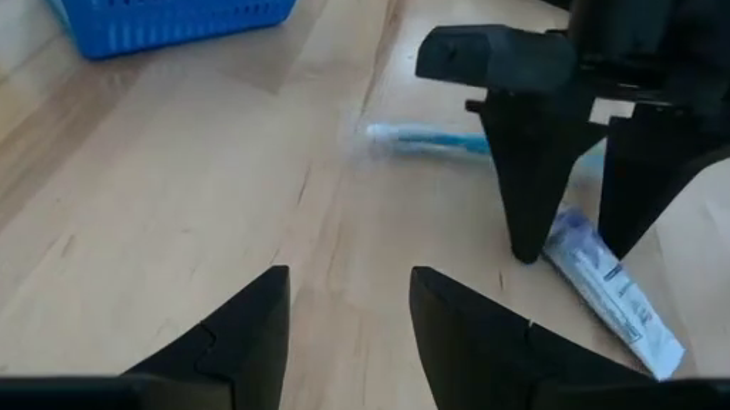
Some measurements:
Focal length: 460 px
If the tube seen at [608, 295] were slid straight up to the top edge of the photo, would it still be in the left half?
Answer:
no
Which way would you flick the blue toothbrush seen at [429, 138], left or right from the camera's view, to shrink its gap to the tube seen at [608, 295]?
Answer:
right
